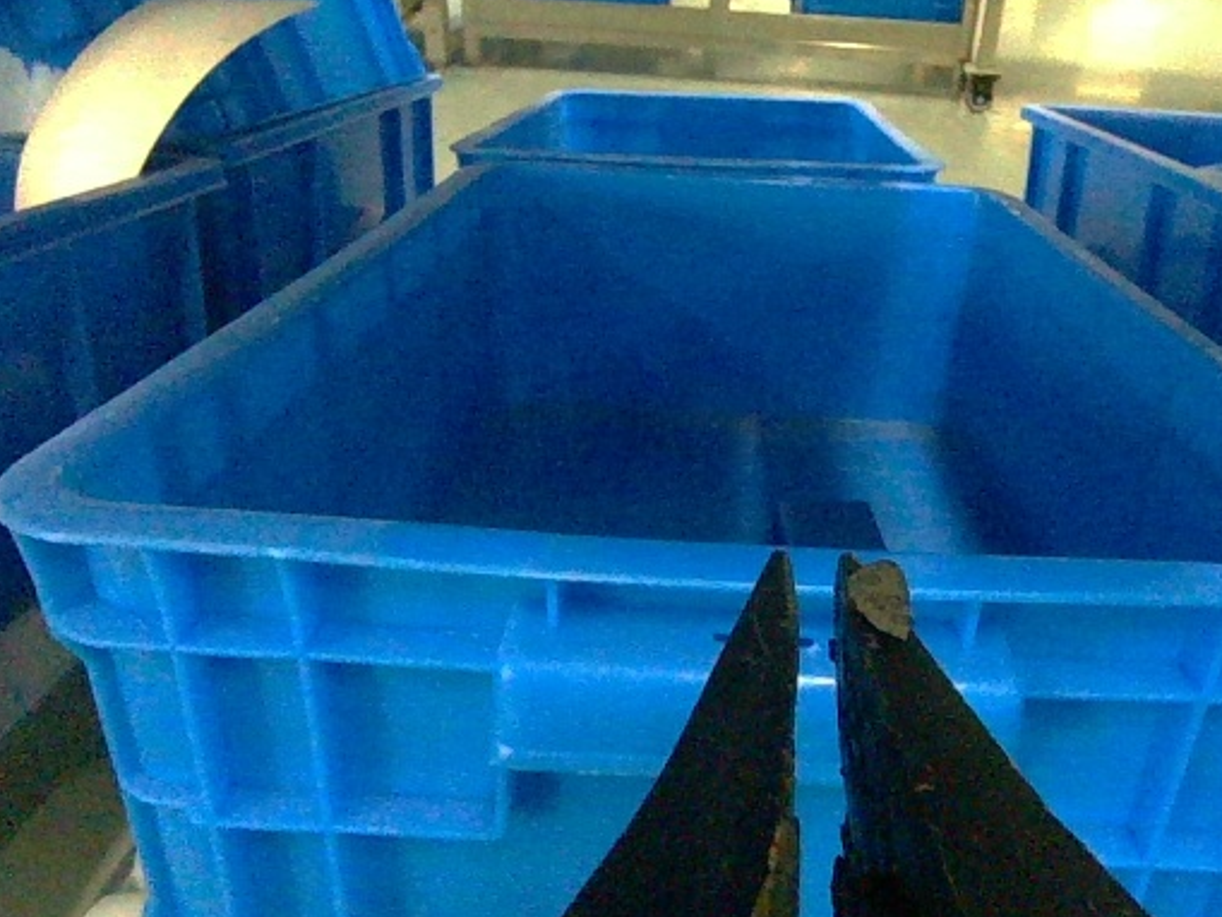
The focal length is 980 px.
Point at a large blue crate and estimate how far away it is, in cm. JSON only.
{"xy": [752, 135], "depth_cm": 99.3}
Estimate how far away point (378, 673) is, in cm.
20.2
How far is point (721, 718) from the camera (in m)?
0.075
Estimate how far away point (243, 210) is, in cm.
59.6
